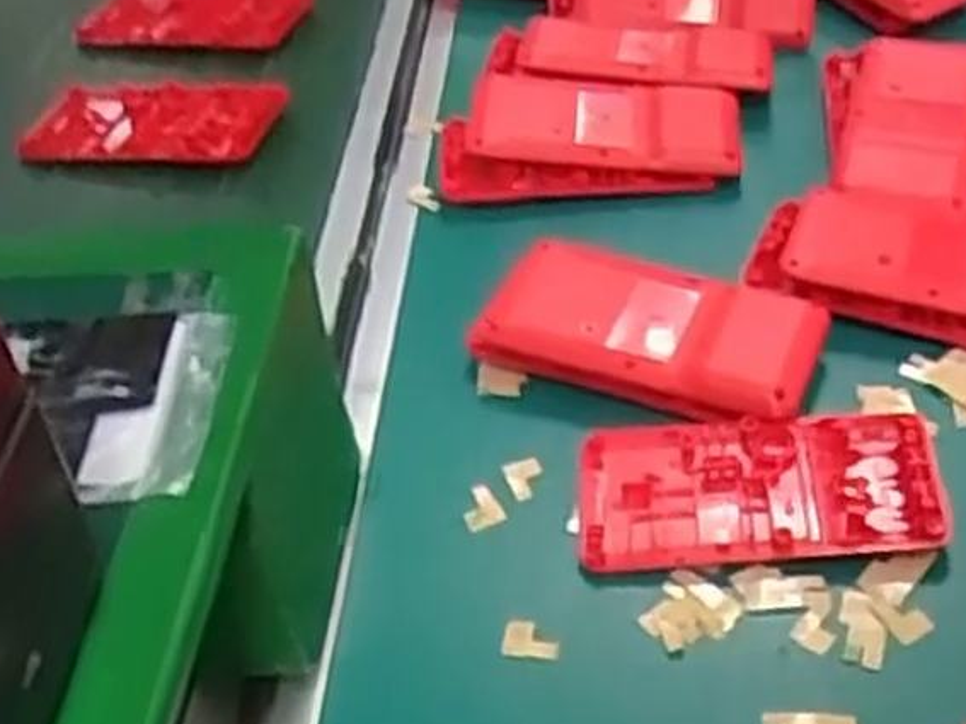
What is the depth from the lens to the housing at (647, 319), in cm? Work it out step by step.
Edges: (490, 296), (814, 378)
Physical span across the view ≈ 12.5 cm
Span in pixels = √((814 − 490)² + (378 − 296)²) = 334 px
Focal length ≈ 1360 px
Distance = focal length × physical span / span in pixels = 1360 × 12.5 / 334 = 50.9 cm
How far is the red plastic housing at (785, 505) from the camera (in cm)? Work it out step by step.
Edges: (576, 505), (943, 480)
Physical span across the view ≈ 12.6 cm
Span in pixels = √((943 − 576)² + (505 − 480)²) = 368 px
Distance = focal length × physical span / span in pixels = 1360 × 12.6 / 368 = 46.6 cm
